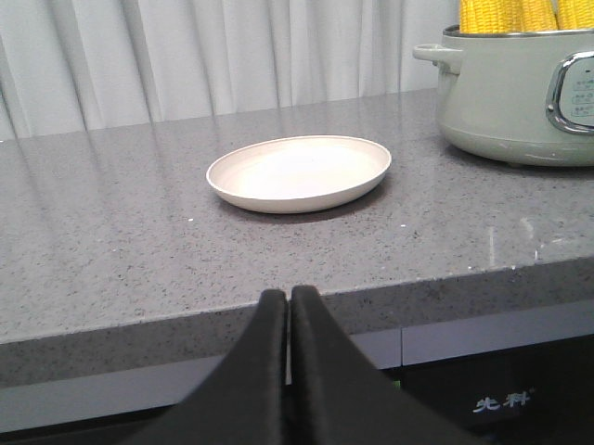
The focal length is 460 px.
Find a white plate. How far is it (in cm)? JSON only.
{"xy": [303, 173], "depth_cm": 52.8}
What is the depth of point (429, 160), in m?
0.536
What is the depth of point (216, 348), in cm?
32.7
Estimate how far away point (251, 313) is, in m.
0.318
